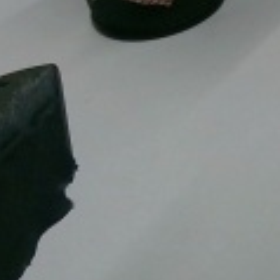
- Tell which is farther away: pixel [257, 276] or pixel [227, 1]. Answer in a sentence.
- Ranking pixel [257, 276] and pixel [227, 1] by depth, the farther comes out as pixel [227, 1].
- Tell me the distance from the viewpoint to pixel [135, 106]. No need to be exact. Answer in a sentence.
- In this image, the depth of pixel [135, 106] is roughly 246 millimetres.
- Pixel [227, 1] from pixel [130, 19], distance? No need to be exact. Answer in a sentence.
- Pixel [227, 1] and pixel [130, 19] are 59 millimetres apart.
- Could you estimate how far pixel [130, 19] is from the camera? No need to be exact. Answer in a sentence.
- Along the camera's viewing axis, pixel [130, 19] is 287 millimetres out.
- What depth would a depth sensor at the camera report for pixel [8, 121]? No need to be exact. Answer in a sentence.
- From the look of it, pixel [8, 121] is 84 millimetres from the camera.
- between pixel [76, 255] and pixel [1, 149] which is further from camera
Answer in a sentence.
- Between pixel [76, 255] and pixel [1, 149], the more distant from the lens is pixel [76, 255].
